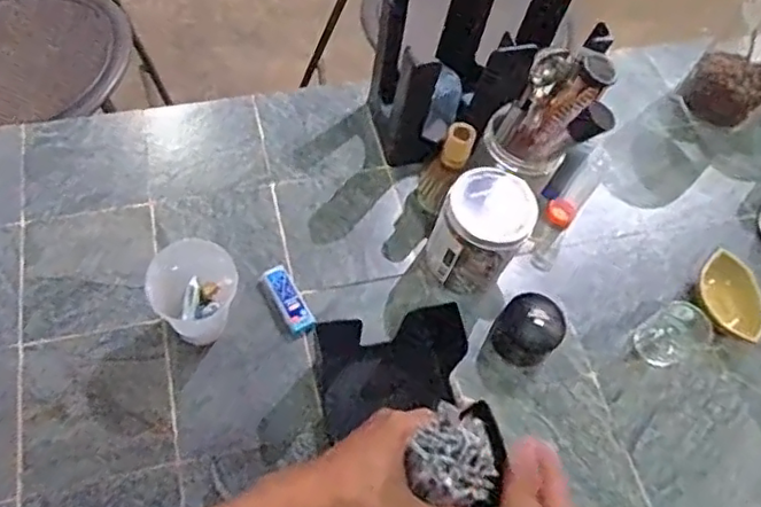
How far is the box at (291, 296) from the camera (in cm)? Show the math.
Endpoints: (268, 269), (306, 334)
Actual span: about 8.3 cm
Span in the image = sqrt((306 - 268)^2 + (334 - 269)^2) = 75 px
Focal length: about 660 px
Depth = focal length * actual span / span in the image = 660 * 8.3 / 75 = 73.0 cm
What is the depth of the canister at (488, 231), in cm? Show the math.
Endpoints: (510, 172), (455, 294)
Actual span: about 14.7 cm
Span in the image = sqrt((510 - 455)^2 + (294 - 172)^2) = 134 px
Depth = focal length * actual span / span in the image = 660 * 14.7 / 134 = 72.4 cm
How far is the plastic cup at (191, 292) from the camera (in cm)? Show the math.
Endpoints: (191, 238), (191, 345)
Actual span: about 11.4 cm
Span in the image = 345 - 238 = 107 px
Depth = focal length * actual span / span in the image = 660 * 11.4 / 107 = 70.3 cm
